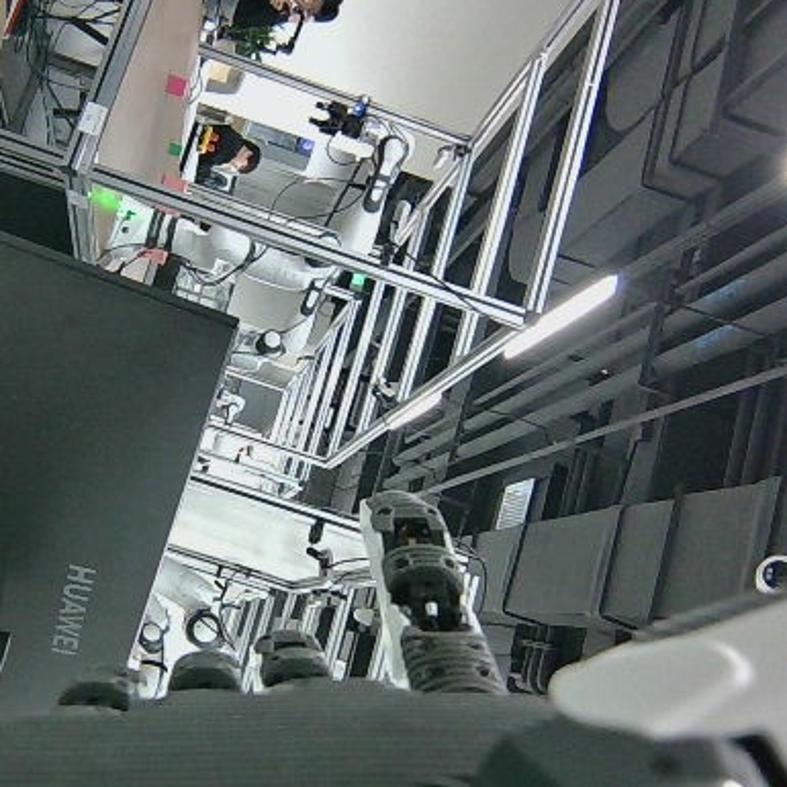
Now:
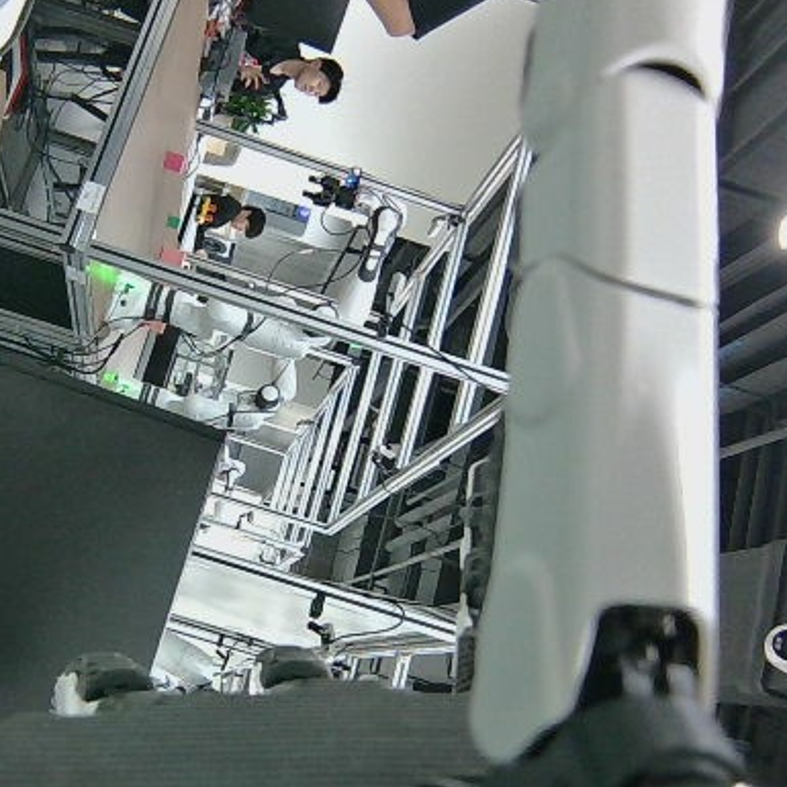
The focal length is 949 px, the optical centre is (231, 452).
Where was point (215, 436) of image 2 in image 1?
[226, 321]
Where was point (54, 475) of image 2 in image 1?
[68, 362]
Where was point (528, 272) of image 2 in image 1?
moved
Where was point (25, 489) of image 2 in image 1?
[40, 377]
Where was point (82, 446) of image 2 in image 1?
[97, 333]
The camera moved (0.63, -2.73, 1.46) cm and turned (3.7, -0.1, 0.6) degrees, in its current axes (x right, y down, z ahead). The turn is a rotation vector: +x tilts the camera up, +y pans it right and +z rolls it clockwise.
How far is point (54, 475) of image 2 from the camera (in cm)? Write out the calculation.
In image 1: (68, 362)
Lens distortion: small
Without the rotation = (68, 362) rotated by (-3.7, 0.1, -0.6) degrees = (70, 425)
Disparity in y = 425 - 475 = -50 px
Pixels from centre = 425 - 452 = -27 px
Depth = (focal length * move down - pixels from centre * move ahead) / disparity = (949 * (-2.73) - (-27) * 1.46) / (-50) = (-2590.77 - (-39.42)) / (-50) = -2551.35 / (-50) = 51.0 cm
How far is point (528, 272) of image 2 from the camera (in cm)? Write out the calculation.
In image 1: it moved, so can't triangulate
Depth ≈ 6.5 cm
